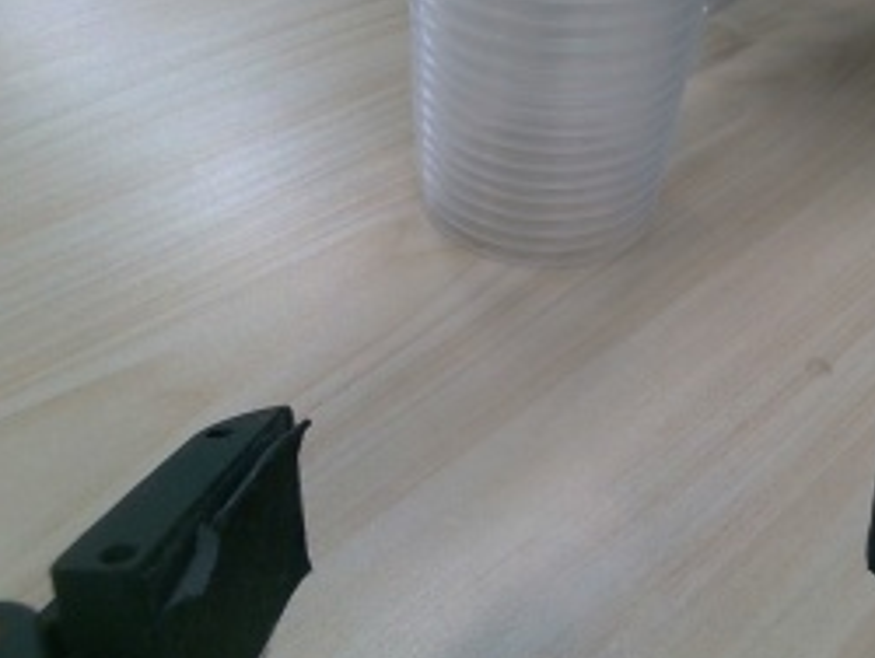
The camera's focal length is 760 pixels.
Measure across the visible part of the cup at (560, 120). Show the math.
Actual size: about 6.7 cm
Opposite edges: (414, 120), (677, 120)
Size in the image = 677 - 414 = 263 px
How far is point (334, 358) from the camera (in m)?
0.184
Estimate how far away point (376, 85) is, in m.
0.257
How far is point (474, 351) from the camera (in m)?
0.187
